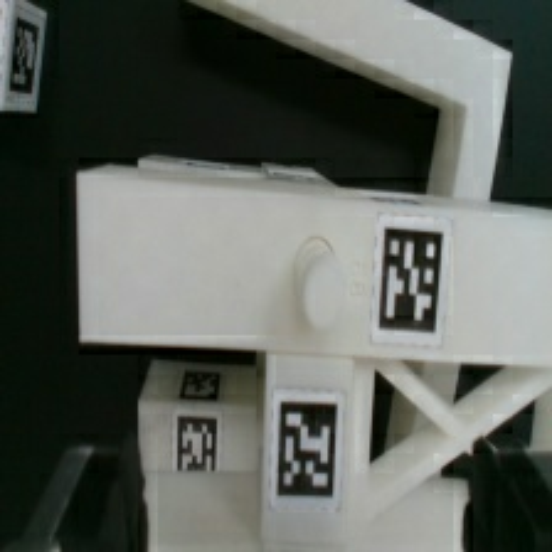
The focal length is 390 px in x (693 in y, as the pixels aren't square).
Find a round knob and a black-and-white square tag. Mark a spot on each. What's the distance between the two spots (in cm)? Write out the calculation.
Round knob: pixel (321, 279), depth: about 11.4 cm
Black-and-white square tag: pixel (410, 274), depth: about 13.2 cm
Offset in the image plane: about 3.2 cm
Depth offset = 13.2 - 11.4 = 1.8 cm
Distance = sqrt(offset in the image plane^2 + depth offset^2) = sqrt(3.2^2 + 1.8^2) = 3.7 cm
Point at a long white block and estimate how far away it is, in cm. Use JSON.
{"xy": [166, 259], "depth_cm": 12.5}
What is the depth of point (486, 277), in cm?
13.6
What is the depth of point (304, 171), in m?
0.213
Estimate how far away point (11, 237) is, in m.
0.216
